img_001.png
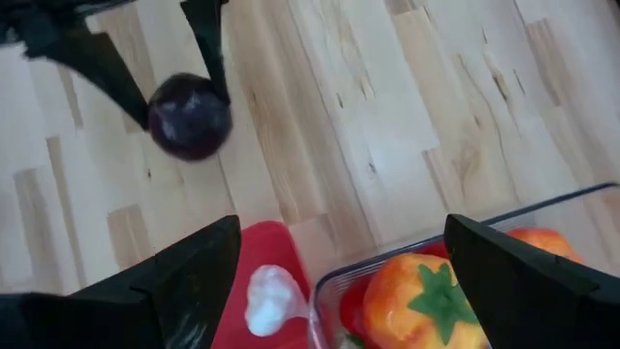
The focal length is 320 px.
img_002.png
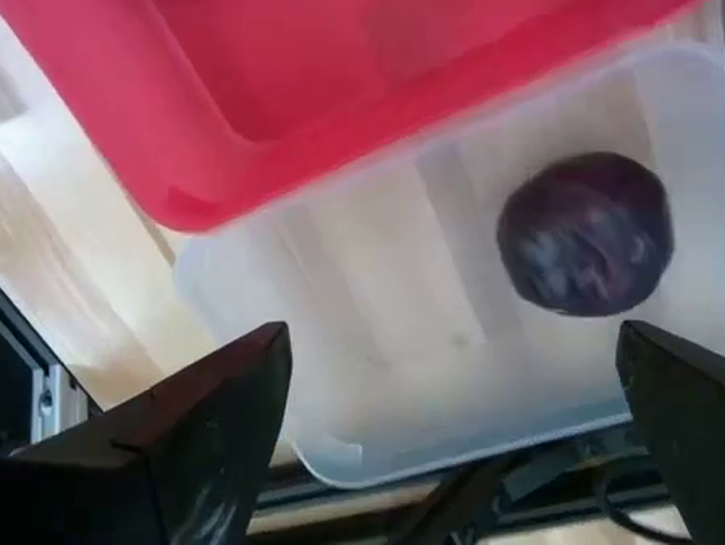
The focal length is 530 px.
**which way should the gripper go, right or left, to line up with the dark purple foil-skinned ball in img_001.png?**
left

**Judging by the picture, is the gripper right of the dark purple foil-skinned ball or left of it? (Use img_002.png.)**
left

